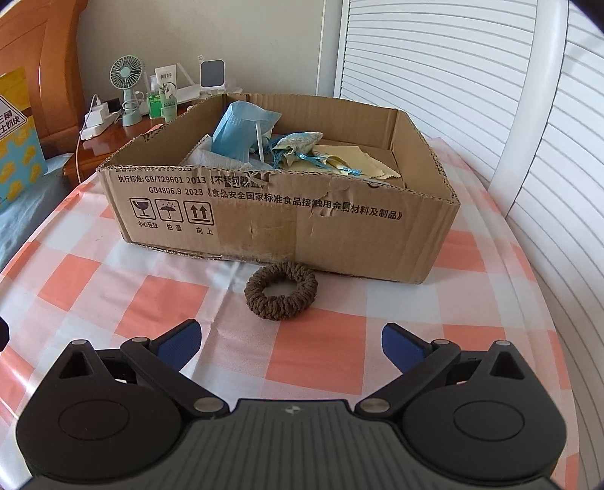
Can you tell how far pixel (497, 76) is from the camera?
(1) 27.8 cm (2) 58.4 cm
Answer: (1) 27.8 cm
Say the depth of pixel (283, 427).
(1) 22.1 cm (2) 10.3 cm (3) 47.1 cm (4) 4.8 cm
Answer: (4) 4.8 cm
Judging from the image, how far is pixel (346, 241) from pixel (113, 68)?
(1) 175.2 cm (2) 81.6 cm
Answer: (2) 81.6 cm
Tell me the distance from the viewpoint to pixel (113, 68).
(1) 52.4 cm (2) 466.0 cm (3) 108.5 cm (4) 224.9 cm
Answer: (1) 52.4 cm
